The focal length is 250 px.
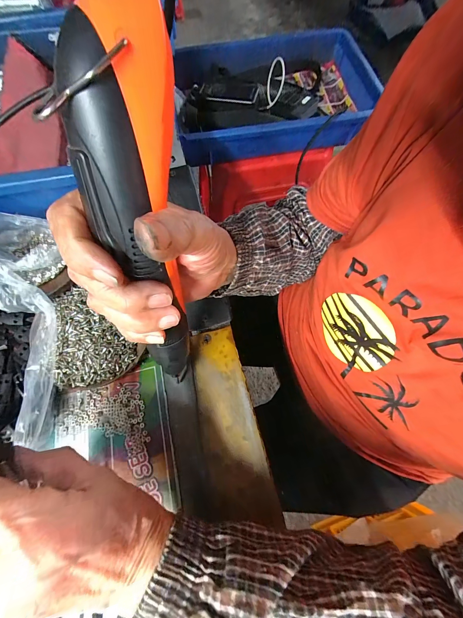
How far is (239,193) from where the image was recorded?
1.924ft

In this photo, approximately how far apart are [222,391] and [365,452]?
22.4cm

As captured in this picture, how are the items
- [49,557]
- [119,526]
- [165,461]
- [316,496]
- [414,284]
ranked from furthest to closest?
[316,496], [165,461], [414,284], [119,526], [49,557]

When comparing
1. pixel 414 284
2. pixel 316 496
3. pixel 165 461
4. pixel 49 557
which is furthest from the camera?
pixel 316 496

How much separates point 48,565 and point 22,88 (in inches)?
19.56

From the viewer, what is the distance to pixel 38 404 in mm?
203

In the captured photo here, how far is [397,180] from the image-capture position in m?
0.184

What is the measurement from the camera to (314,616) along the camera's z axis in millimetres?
132

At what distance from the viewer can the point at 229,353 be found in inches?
10.11

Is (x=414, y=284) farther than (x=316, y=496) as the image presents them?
No

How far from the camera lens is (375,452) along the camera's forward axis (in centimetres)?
31.3

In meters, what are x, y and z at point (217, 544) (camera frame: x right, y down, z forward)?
(-0.008, 0.140, 0.150)

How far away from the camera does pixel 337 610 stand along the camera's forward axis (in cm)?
13.4

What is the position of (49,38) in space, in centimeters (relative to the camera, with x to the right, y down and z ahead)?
(-24.8, -37.0, 34.3)

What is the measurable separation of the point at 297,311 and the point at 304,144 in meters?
0.386

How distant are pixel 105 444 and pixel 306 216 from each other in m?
0.310

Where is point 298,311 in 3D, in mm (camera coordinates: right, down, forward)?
(95, 3, 360)

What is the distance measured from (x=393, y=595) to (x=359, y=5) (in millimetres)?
2702

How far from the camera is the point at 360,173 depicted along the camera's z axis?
221mm

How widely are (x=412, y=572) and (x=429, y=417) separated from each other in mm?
102

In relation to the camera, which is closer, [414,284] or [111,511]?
[111,511]

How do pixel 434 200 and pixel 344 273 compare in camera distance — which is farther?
pixel 344 273

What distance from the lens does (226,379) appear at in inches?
9.74
